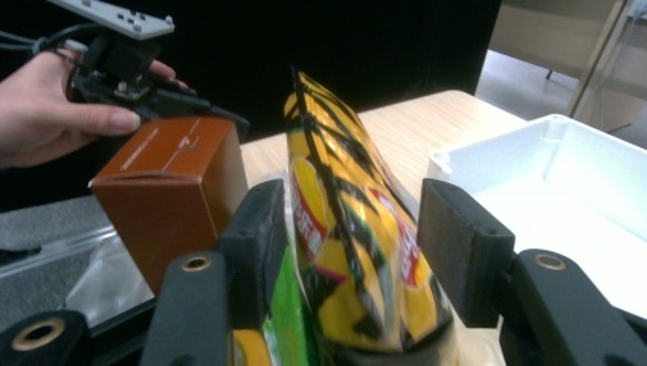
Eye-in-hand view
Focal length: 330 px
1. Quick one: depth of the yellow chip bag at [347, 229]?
10.9 centimetres, roughly.
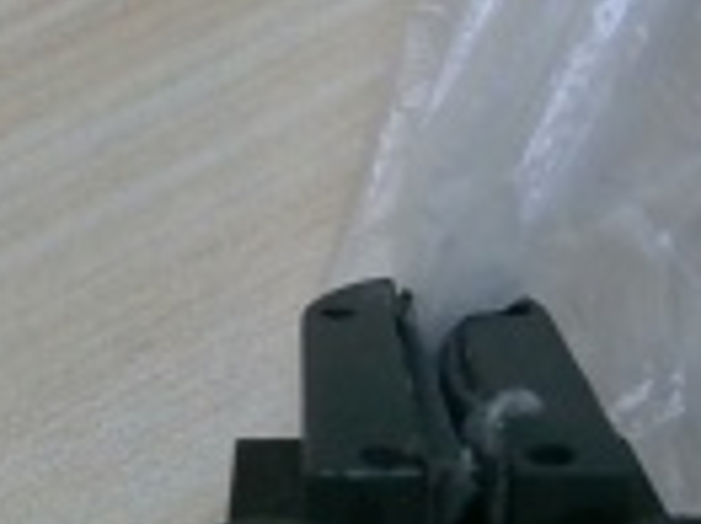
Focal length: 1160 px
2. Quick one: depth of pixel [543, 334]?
9.6 centimetres, roughly.
